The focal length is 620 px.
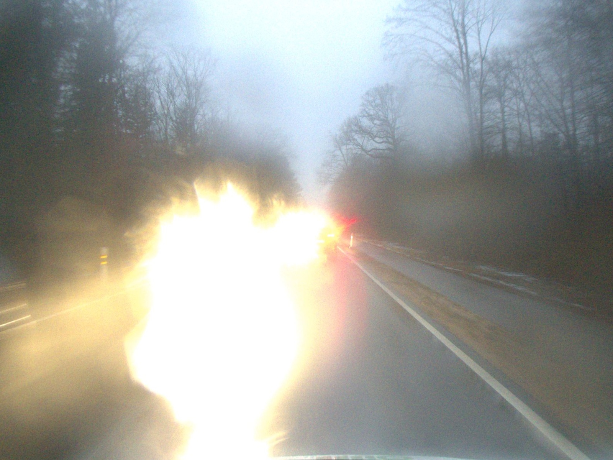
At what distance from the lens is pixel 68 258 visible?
1074 inches

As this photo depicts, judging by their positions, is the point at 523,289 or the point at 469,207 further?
the point at 469,207

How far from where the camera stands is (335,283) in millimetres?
28539

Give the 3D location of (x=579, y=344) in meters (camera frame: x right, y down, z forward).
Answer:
(3.91, 1.55, 8.70)

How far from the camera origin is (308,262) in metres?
28.7

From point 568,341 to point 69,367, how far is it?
674cm

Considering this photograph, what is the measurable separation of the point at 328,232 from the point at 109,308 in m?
13.3

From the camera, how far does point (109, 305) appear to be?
56.2ft

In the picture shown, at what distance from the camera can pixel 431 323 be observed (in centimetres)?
1005

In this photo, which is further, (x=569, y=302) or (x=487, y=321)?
(x=569, y=302)

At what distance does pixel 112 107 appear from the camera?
121ft

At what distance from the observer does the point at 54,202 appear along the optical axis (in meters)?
28.1

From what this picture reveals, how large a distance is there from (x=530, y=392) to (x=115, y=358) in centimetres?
468

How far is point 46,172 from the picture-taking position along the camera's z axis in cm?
2682

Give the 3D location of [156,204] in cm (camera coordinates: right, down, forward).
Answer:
(-1162, -188, 4840)

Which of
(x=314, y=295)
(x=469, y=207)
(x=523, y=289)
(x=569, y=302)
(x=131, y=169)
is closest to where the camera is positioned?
(x=569, y=302)

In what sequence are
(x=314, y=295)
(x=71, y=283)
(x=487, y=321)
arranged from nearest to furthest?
(x=487, y=321), (x=71, y=283), (x=314, y=295)

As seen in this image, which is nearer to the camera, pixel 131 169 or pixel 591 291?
pixel 591 291

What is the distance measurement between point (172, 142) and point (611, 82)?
36.1 m

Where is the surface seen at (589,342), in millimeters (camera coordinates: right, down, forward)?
(4075, 1542, 8766)

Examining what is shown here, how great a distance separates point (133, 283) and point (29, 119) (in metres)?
6.87

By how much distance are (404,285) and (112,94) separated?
26.1 meters

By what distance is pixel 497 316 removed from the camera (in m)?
11.2
